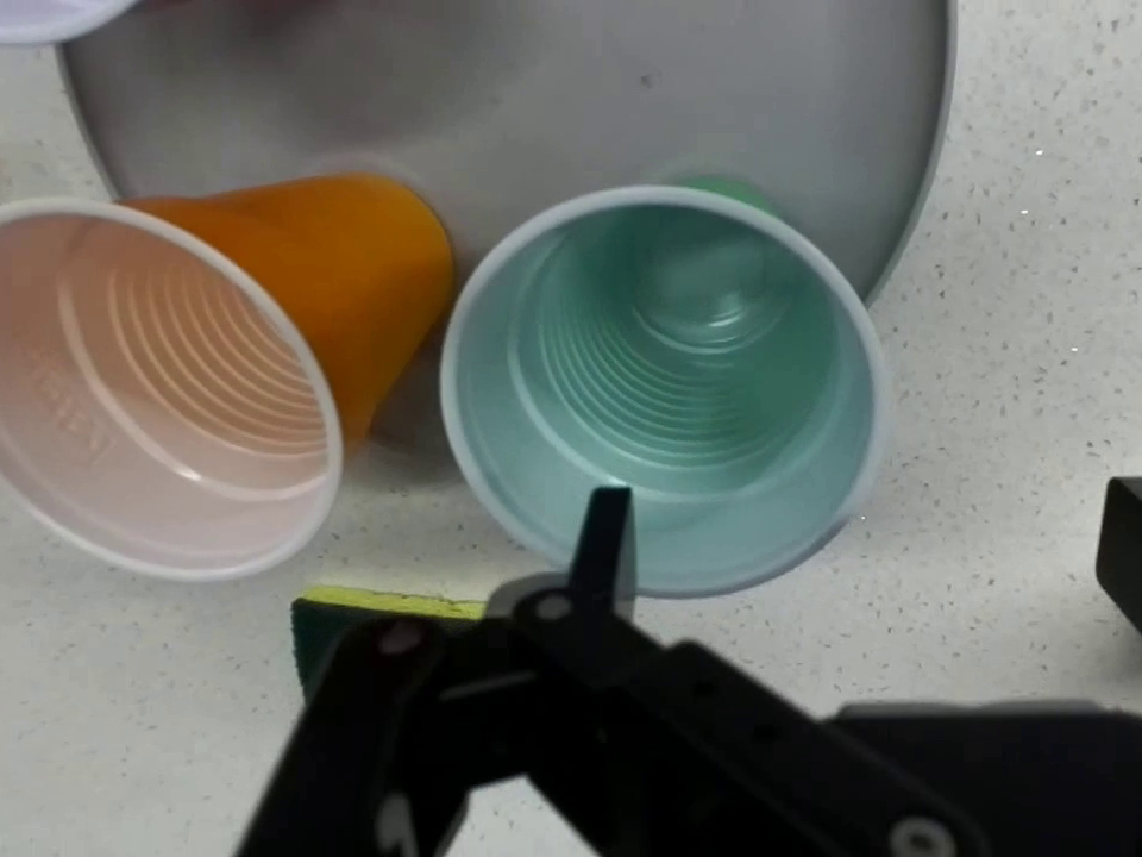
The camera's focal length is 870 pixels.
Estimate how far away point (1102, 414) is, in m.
0.30
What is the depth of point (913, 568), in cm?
32.9
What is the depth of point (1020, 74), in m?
0.26
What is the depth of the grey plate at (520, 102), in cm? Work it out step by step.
Real size ≈ 26.9 cm
Edges: (94, 149), (937, 149)
Apparent size = 937 - 94 = 843 px
Distance from the camera = focal length × real size / apparent size = 870 × 26.9 / 843 = 27.8 cm
